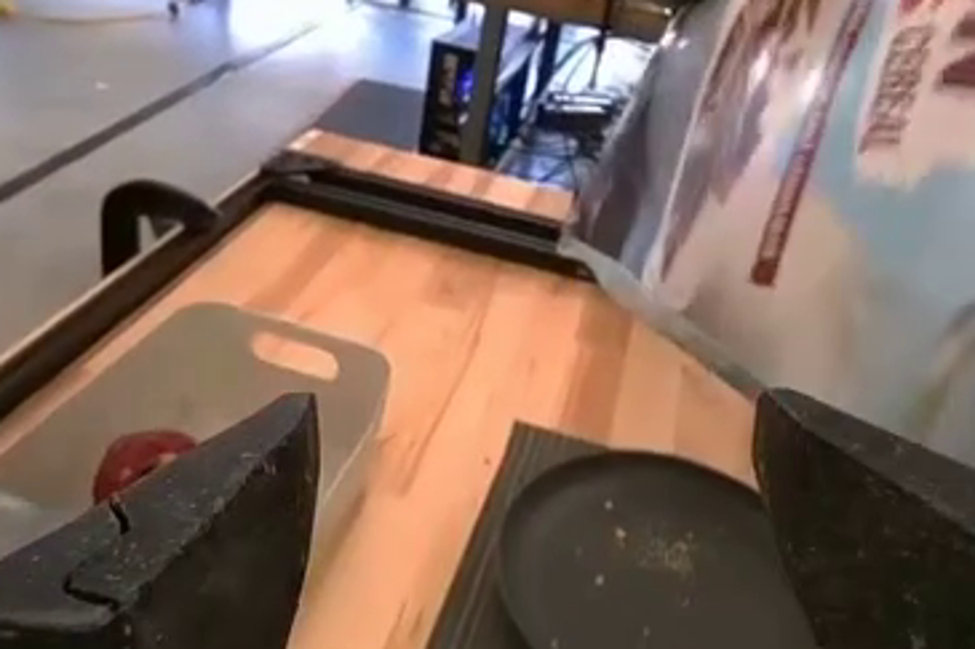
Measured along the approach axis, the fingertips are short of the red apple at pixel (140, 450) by 10.4 inches.
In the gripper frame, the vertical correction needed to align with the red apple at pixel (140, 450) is 6.4 inches down.
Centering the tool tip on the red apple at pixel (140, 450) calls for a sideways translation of 6.5 inches to the left.
